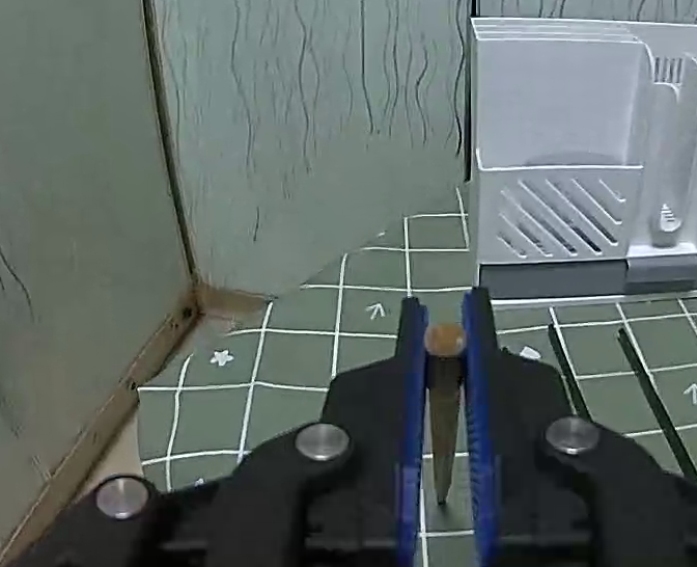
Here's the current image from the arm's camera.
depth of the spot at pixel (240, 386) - 38 centimetres
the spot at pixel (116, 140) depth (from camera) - 81 centimetres
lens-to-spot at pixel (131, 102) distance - 82 centimetres
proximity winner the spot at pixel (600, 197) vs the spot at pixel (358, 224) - the spot at pixel (600, 197)
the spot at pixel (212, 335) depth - 108 centimetres
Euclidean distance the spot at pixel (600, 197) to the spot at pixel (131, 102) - 67 centimetres
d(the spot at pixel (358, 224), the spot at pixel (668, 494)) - 86 centimetres
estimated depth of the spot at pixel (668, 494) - 6 centimetres
